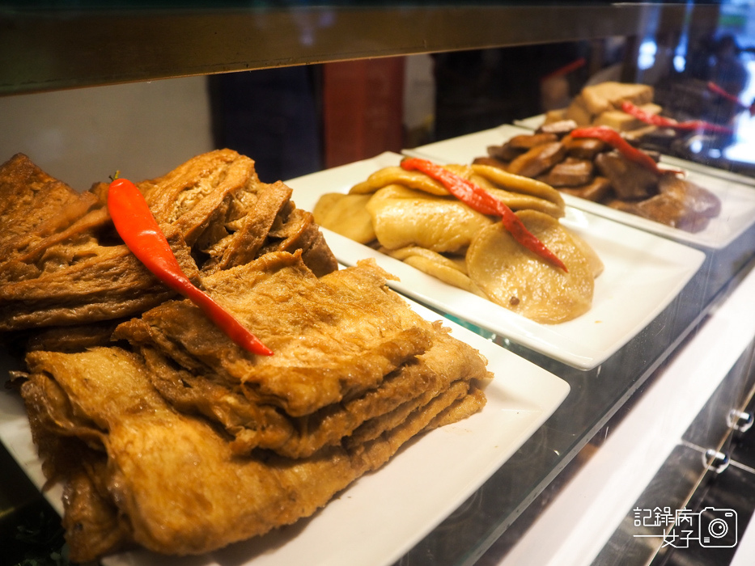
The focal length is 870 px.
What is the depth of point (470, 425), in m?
0.32
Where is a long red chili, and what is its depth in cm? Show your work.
Position in the image: (166, 261)
Endpoints: (108, 192), (265, 355)
Span in pixels = sqrt((265 - 108)^2 + (355 - 192)^2) = 226 px
True span: about 8.0 cm
Distance = focal length * true span / span in pixels = 870 * 8.0 / 226 = 30.8 cm
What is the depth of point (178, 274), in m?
0.30
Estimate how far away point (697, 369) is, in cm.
41.5
